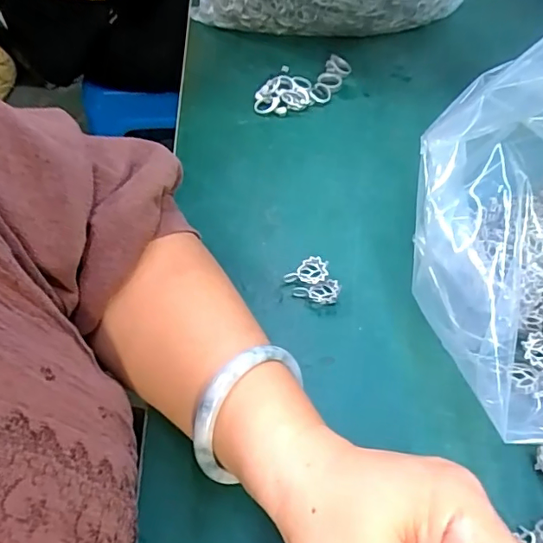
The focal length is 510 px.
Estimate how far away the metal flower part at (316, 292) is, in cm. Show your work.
Edges: (291, 291), (340, 291)
Physical size ≈ 3.3 cm
Size in the image = 340 - 291 = 49 px
Distance from the camera = focal length · physical size / size in the image = 510 · 3.3 / 49 = 34.3 cm
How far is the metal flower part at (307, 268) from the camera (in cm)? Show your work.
Edges: (283, 276), (329, 276)
Physical size ≈ 3.2 cm
Size in the image = 329 - 283 = 46 px
Distance from the camera = focal length · physical size / size in the image = 510 · 3.2 / 46 = 35.5 cm
